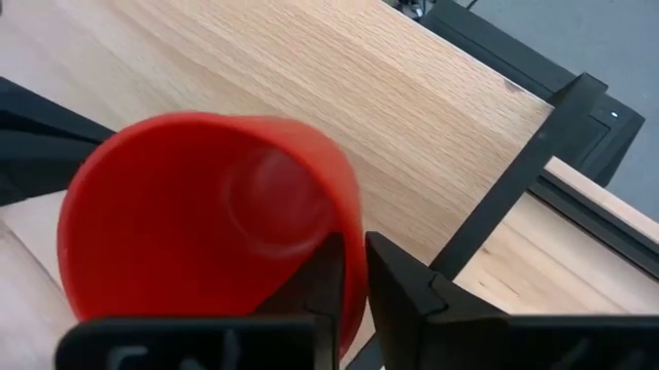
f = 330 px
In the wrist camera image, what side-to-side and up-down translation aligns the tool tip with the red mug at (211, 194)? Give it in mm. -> left: 62 / up: 0
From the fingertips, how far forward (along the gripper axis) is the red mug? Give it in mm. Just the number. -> 42
